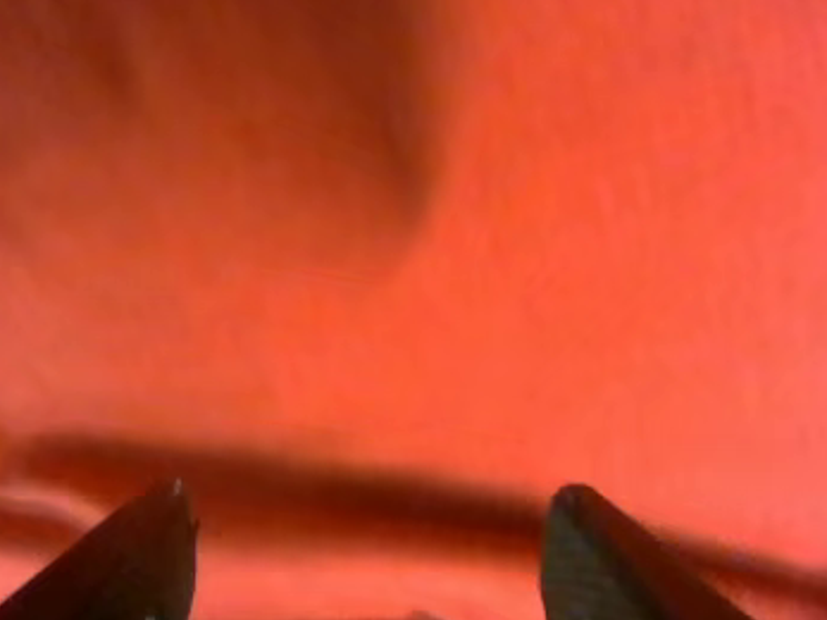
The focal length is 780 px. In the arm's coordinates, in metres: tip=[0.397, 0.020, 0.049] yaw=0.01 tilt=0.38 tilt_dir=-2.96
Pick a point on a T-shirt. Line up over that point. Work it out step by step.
T-shirt: pixel (403, 165)
Spot straight below the gripper: (480, 293)
Offset right in the image: about -0.015 m
Offset up in the image: about 0.022 m
Image right, in the arm's axes = (cos(yaw), sin(yaw)) = (cos(0.01), sin(0.01)) = (1.000, 0.010)
Image up, in the arm's axes = (-sin(yaw), cos(yaw)) = (-0.010, 1.000)
Move = offset right * image right + offset up * image up = -0.015 * (1.000, 0.010) + 0.022 * (-0.010, 1.000) = (-0.015, 0.022) m
New position = tip + move = (0.397, 0.020) + (-0.015, 0.022) = (0.382, 0.042) m
Length of the move = sqrt((-0.015)^2 + 0.022^2) = 0.027 m
Lined up before moving (within 0.02 m)? 0.027 >= 0.02, so no
